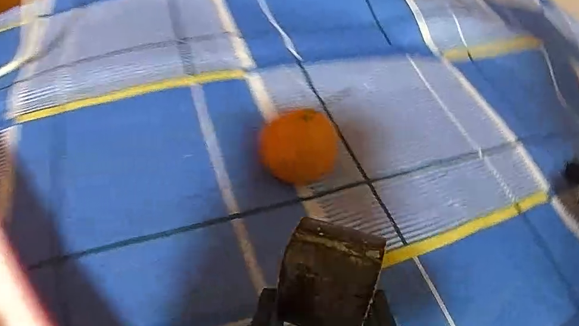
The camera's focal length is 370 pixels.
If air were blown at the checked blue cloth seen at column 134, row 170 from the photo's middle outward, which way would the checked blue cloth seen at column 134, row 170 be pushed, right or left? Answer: left
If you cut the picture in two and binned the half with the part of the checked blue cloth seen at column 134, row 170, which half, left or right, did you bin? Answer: left
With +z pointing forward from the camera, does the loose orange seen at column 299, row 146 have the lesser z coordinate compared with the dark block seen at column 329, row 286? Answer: no
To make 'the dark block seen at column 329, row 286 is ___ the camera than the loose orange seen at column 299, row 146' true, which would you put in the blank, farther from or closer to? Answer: closer to
